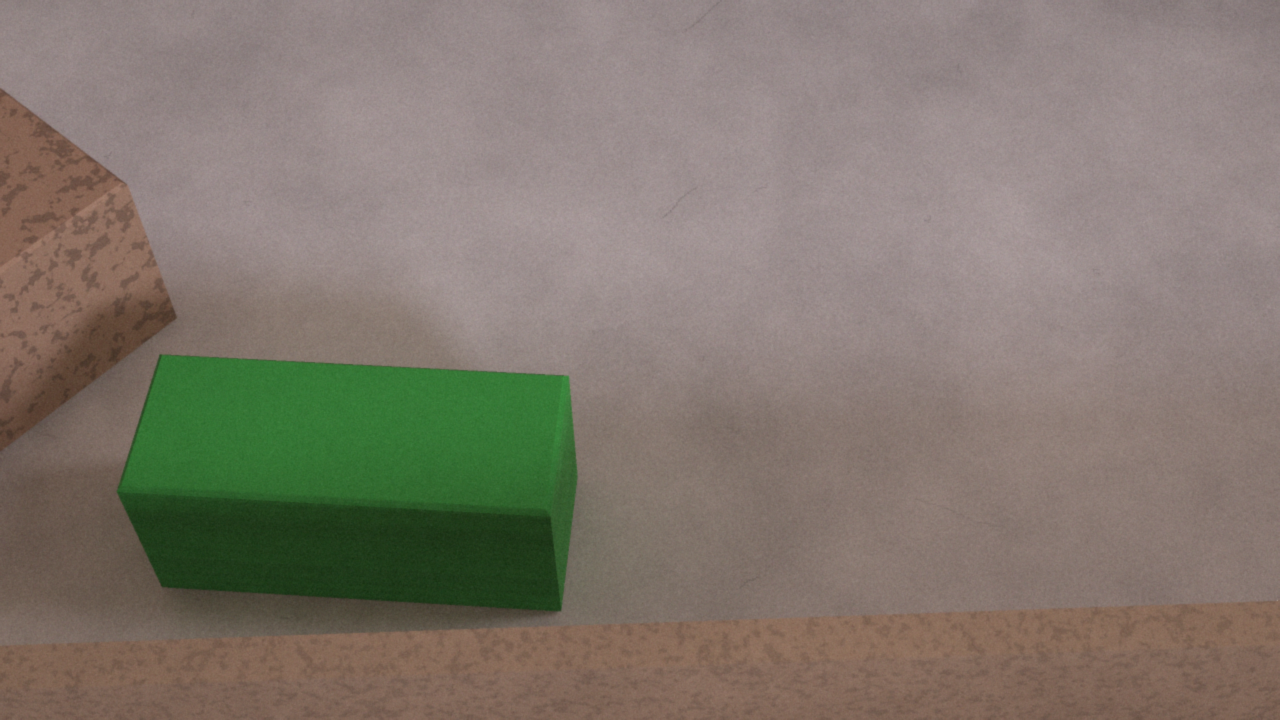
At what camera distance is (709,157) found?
0.433 m

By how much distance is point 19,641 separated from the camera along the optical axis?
35.4cm

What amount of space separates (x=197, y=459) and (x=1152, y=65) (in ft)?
0.872

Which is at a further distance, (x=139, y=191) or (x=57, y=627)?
(x=139, y=191)

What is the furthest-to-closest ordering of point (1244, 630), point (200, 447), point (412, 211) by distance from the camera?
point (412, 211) → point (200, 447) → point (1244, 630)

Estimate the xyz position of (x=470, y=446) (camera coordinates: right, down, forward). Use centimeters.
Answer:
(-3.3, 1.7, 33.4)

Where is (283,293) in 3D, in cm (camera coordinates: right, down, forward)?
(-8.4, -1.6, 40.9)

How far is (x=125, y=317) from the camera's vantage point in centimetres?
39.0

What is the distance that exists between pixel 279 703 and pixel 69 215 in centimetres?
13.9

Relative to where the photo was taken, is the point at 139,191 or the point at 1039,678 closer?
the point at 1039,678

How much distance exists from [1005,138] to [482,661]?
0.753 ft

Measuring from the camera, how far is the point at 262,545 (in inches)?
13.48

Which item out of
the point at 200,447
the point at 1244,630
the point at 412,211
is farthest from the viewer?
the point at 412,211

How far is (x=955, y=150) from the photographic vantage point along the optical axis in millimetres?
433

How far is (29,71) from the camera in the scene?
0.457 meters

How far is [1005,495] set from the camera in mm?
370

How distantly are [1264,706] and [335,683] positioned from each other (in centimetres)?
15.0

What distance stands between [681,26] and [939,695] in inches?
9.40

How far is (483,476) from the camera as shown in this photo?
1.082 feet

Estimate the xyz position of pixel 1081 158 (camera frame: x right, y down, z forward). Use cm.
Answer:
(11.0, -5.0, 43.0)

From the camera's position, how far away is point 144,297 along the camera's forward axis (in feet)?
1.282

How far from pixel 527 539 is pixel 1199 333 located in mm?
168
